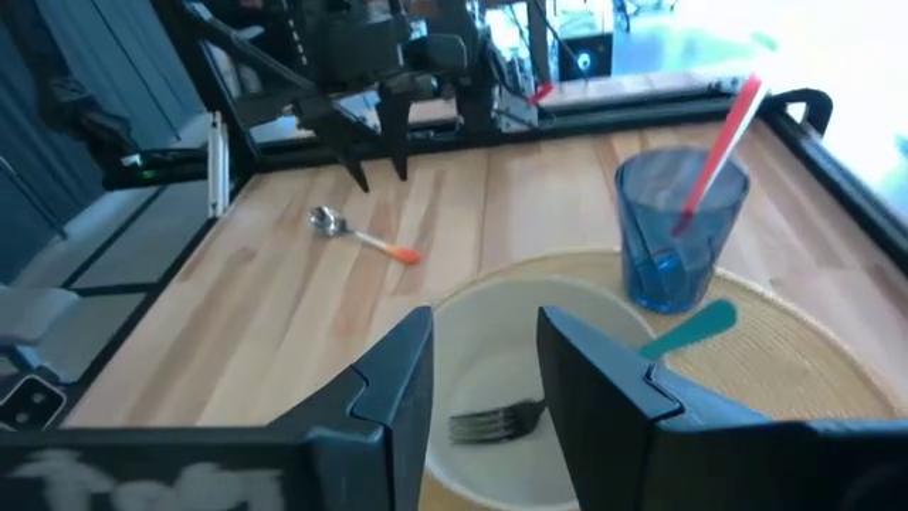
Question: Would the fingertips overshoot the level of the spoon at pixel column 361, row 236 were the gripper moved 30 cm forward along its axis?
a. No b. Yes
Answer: a.

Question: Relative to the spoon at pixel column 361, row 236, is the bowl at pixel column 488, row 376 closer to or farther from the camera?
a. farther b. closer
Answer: b.

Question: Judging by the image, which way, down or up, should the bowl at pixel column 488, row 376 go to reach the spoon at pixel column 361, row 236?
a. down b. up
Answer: b.

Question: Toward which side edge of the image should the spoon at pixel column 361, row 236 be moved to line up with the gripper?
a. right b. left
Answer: a.

